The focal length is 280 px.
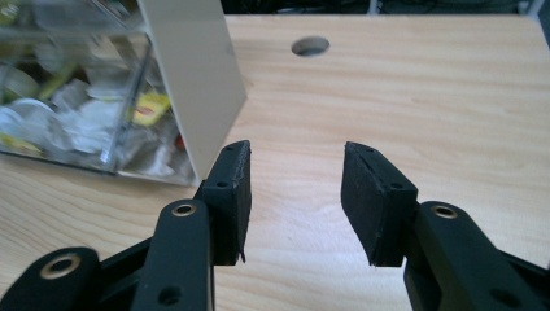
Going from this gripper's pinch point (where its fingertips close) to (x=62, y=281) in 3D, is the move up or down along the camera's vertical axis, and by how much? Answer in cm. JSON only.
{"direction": "down", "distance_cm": 1.7}

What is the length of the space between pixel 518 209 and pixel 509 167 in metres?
0.036

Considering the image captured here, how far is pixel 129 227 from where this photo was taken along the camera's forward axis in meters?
0.235

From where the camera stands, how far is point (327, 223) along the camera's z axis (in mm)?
208

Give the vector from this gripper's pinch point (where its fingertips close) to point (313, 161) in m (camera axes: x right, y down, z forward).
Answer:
(0.025, -0.001, 0.133)

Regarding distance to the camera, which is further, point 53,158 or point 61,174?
point 61,174

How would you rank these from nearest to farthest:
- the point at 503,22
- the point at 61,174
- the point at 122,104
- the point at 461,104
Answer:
the point at 122,104, the point at 461,104, the point at 61,174, the point at 503,22

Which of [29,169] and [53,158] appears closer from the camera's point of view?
[53,158]

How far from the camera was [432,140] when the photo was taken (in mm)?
238

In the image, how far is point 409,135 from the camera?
0.809ft

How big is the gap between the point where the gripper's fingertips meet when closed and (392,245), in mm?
46

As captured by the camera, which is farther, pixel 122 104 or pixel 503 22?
pixel 503 22

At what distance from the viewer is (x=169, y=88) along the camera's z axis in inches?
7.69

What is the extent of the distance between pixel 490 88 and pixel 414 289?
0.922 feet

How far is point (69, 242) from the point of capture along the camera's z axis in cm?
23.6

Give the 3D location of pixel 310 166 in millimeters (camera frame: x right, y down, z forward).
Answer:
(31, 10, 243)

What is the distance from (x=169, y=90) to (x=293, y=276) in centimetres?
15.3

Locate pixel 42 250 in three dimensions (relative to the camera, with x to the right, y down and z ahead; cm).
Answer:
(-19.5, 8.0, 23.5)

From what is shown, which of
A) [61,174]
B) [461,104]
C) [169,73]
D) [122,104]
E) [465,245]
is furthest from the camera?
[61,174]

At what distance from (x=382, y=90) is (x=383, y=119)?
1.75 inches

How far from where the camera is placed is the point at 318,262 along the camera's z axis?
19.1cm

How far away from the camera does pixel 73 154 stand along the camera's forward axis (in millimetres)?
210

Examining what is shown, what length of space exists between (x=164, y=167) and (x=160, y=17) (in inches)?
4.31

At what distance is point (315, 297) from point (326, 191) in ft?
0.259

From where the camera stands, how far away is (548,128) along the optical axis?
227 millimetres

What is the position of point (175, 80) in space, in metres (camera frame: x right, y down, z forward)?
(-0.070, -0.053, 0.200)

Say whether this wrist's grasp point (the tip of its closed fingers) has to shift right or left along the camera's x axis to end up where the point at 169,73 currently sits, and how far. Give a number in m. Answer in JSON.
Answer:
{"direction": "left", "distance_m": 0.081}
